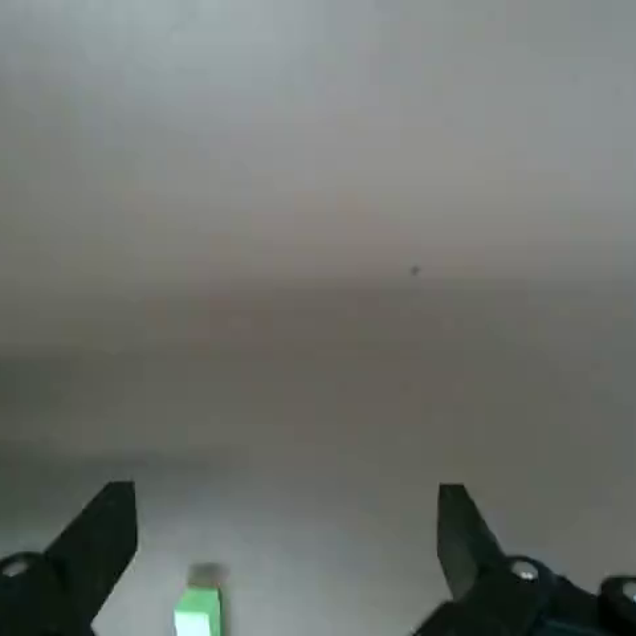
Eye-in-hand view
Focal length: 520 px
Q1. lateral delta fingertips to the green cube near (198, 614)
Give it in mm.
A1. 62 millimeters left

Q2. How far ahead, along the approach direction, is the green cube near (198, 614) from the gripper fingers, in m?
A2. 0.120 meters

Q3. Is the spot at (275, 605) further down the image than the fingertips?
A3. yes

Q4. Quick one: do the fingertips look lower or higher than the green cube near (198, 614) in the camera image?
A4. higher

